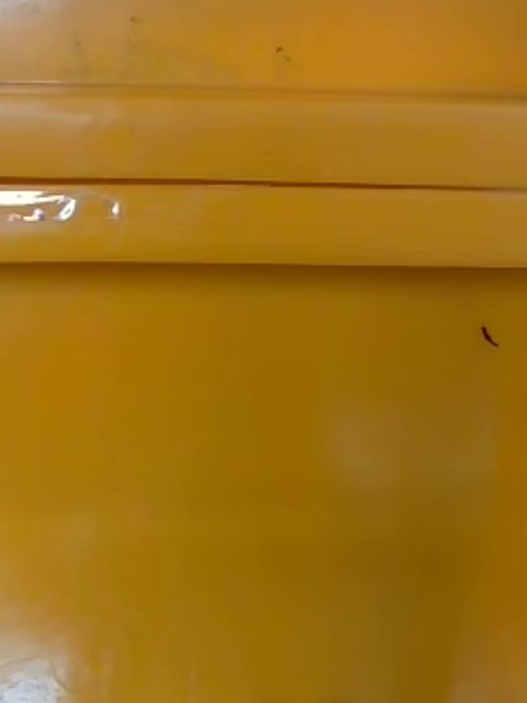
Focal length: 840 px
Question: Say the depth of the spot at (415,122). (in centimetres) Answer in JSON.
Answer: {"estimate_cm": 17.0}

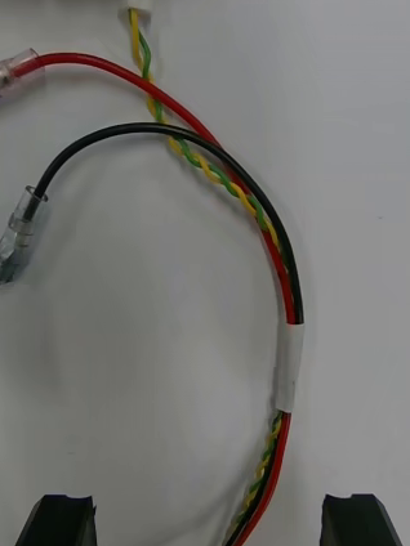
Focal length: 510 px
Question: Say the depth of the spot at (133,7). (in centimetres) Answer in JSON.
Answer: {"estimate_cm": 9.8}

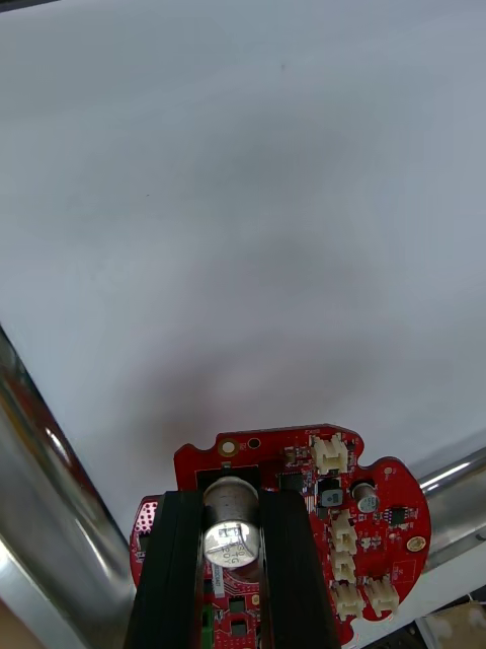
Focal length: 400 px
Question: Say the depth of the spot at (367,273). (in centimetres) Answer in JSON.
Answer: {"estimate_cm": 14.4}

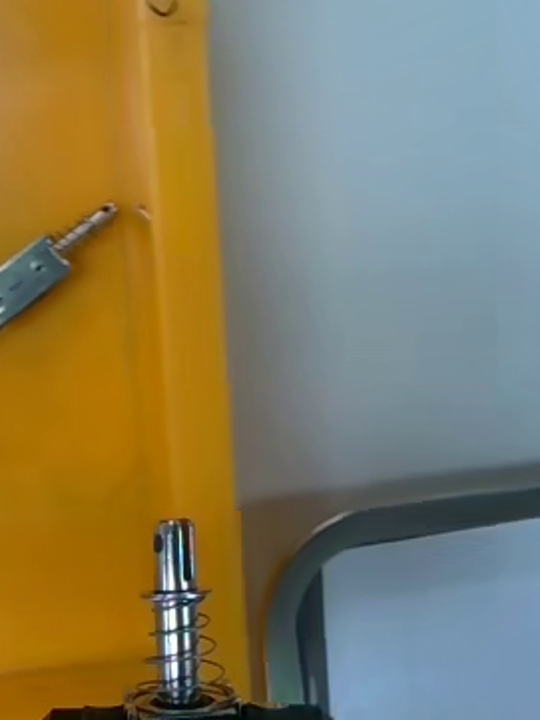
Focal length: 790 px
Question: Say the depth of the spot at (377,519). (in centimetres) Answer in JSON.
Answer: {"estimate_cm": 25.0}

